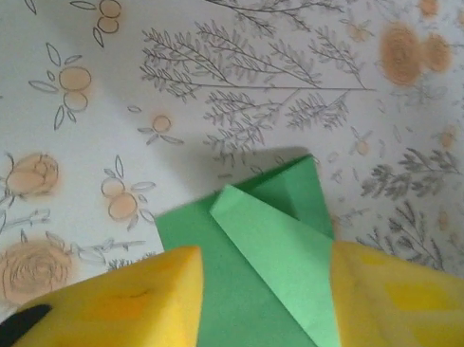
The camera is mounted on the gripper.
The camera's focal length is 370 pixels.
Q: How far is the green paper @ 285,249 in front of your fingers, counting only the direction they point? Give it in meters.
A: 0.080 metres.
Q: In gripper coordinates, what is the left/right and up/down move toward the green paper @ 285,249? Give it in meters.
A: It's 0.012 metres right and 0.074 metres down.
